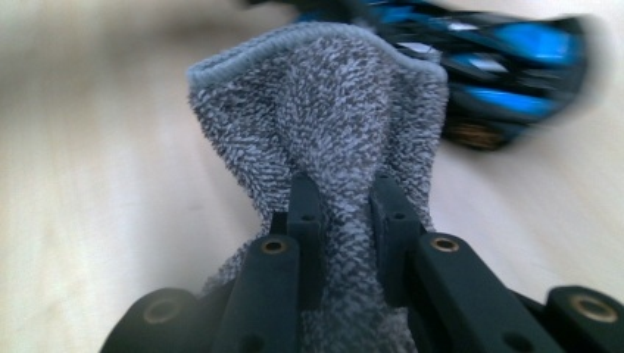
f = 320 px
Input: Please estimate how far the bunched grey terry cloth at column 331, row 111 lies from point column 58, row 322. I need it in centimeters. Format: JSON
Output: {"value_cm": 16.5}
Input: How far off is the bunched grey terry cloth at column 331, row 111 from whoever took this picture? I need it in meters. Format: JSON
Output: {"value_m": 0.094}
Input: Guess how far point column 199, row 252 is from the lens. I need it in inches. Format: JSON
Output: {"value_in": 6.2}
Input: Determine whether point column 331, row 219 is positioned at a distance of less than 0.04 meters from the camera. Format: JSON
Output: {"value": false}
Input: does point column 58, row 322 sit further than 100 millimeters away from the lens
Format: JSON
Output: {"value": true}
